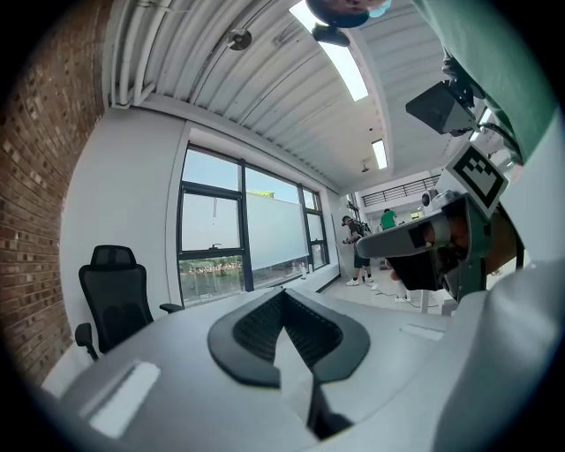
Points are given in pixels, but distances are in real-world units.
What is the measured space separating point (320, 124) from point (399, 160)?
8.518 ft

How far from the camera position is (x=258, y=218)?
7.105 feet

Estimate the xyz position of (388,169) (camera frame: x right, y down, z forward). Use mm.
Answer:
(3146, -1586, 3108)

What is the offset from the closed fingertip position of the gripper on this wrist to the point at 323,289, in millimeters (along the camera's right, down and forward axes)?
(904, 1352, 2518)

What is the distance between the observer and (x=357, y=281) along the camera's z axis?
2579mm

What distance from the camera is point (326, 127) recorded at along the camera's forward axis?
73.55 inches

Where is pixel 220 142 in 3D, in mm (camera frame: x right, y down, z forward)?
(-856, -1149, 1607)

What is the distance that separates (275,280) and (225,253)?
1033 mm

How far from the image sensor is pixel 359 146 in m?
2.34

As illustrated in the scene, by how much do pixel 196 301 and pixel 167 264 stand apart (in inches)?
25.34

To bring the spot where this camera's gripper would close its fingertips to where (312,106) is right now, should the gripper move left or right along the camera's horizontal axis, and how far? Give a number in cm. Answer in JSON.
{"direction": "right", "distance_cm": 43.5}

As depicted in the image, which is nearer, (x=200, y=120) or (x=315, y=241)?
(x=200, y=120)

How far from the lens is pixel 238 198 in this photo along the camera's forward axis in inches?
75.00

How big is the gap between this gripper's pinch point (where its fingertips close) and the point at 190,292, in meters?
1.70

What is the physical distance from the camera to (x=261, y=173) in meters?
2.46

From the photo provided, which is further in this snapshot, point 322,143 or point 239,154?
point 322,143

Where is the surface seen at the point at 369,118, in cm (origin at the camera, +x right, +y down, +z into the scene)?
(144.5, -173.0, 159.8)

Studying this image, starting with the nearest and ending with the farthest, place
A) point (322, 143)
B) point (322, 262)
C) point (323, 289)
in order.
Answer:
point (322, 143) → point (323, 289) → point (322, 262)

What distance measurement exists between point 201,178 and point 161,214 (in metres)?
0.80

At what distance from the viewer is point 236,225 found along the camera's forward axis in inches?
72.59

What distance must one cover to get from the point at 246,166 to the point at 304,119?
1.22 meters

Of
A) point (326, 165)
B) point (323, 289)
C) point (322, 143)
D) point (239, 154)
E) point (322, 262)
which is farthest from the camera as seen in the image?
point (322, 262)

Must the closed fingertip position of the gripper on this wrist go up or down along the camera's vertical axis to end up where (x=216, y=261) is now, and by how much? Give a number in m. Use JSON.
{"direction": "down", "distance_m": 0.425}

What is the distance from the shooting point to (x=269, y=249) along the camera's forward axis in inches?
87.23

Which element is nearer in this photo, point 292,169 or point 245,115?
point 245,115

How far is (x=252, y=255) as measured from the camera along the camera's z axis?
1.95 meters

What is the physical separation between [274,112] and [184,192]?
161.4 cm
